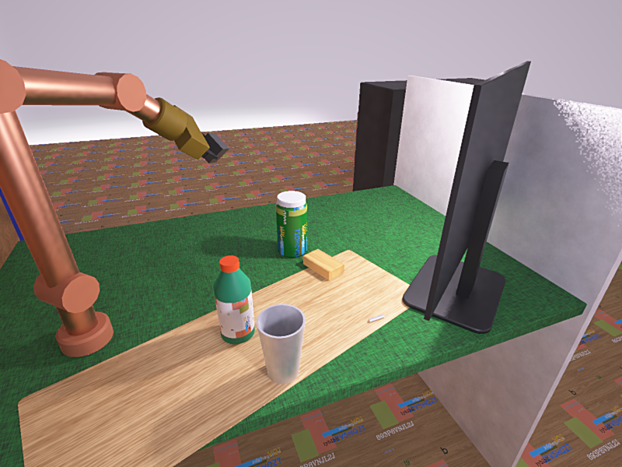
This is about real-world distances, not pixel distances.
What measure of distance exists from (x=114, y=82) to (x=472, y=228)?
26.72 inches

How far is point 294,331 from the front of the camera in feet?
1.848

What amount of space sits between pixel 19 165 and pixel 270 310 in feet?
1.257

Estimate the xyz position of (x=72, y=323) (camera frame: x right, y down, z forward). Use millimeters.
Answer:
(-388, 146, 580)

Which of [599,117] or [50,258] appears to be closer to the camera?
[50,258]

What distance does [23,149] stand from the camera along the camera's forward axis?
0.457 metres

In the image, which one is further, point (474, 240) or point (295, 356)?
point (474, 240)

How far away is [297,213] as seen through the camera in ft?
2.655

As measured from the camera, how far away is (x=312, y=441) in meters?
1.142

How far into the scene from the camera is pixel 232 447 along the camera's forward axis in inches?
44.28

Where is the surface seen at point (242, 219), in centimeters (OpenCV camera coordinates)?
(-20.3, -4.2, 105.0)

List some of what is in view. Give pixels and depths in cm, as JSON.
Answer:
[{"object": "jar", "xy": [291, 223], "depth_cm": 81.8}, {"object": "cup", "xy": [281, 347], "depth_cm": 50.3}, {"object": "bottle", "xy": [234, 302], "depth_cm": 58.0}, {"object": "block", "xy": [323, 264], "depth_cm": 80.1}]

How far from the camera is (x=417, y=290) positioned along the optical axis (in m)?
0.744

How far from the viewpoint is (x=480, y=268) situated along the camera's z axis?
816mm

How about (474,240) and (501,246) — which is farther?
(501,246)

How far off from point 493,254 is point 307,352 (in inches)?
22.01

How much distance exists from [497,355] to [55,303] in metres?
1.028

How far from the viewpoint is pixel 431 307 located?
50.4 centimetres
